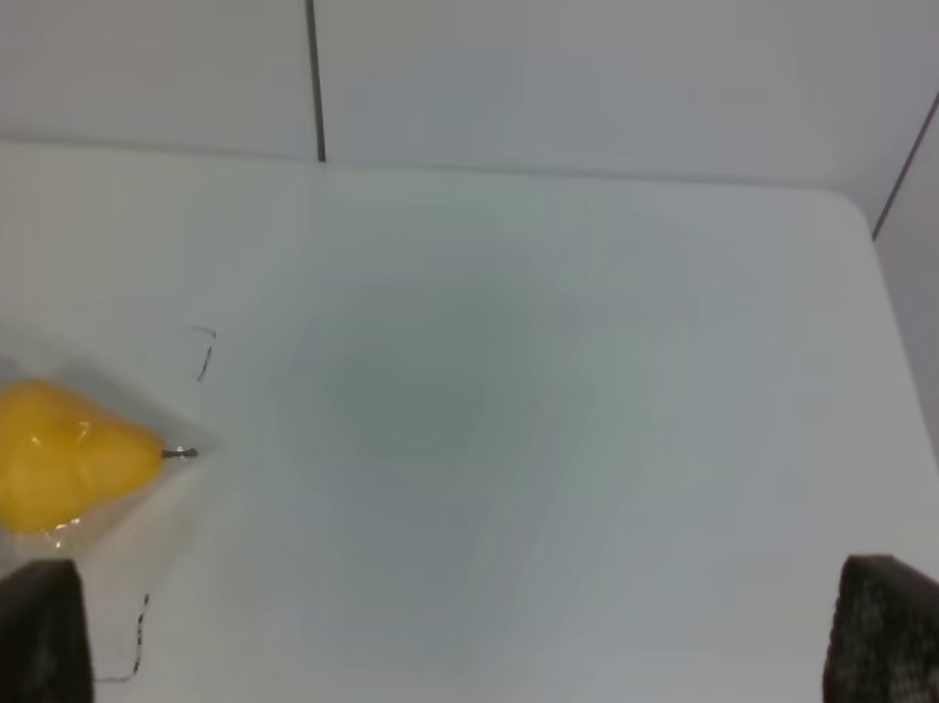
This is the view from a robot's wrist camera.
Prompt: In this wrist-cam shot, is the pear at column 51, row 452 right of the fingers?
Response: no

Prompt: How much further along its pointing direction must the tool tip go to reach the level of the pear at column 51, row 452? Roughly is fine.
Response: 0.32 m

